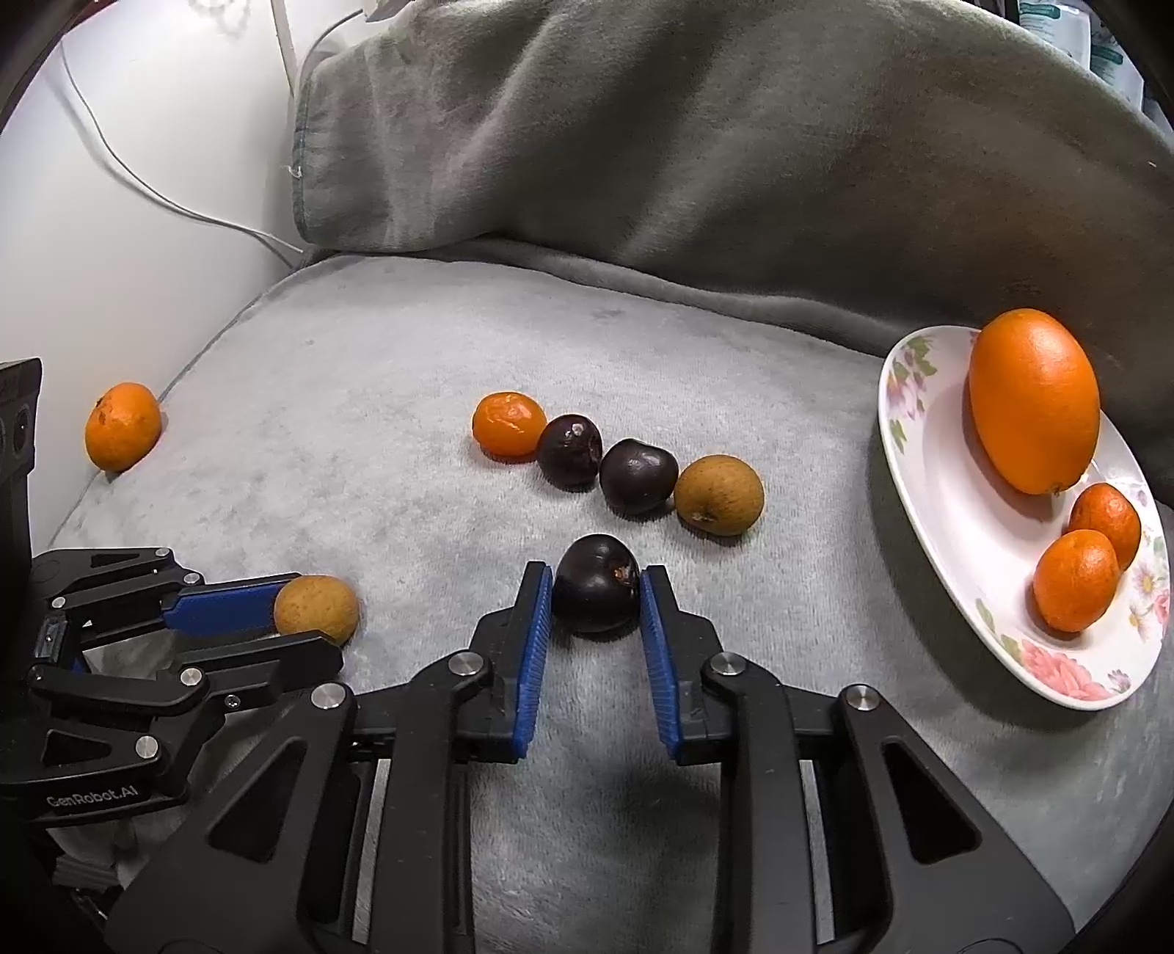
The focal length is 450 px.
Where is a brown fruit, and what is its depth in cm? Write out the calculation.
Location: (719, 494)
Edges: (677, 480), (762, 508)
Apparent span = √((762 − 677)² + (508 − 480)²) = 89 px
Real span ≈ 2.7 cm
Distance from the camera = focal length × real span / apparent span = 450 × 2.7 / 89 = 13.7 cm
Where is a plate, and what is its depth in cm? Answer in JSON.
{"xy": [952, 508], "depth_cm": 12.7}
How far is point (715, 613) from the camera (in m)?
0.123
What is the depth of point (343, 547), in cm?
14.9
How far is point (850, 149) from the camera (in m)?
0.129
